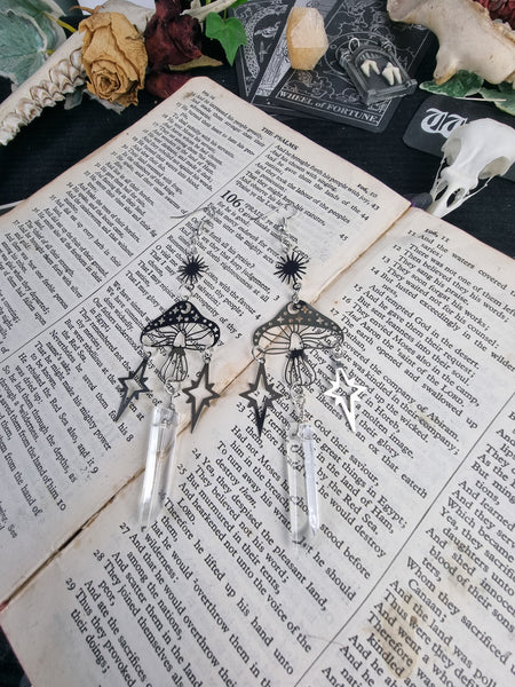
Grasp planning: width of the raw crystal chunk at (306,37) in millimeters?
20mm

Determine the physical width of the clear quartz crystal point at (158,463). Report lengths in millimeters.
9mm

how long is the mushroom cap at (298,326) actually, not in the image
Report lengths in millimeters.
32mm

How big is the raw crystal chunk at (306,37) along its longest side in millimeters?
30mm

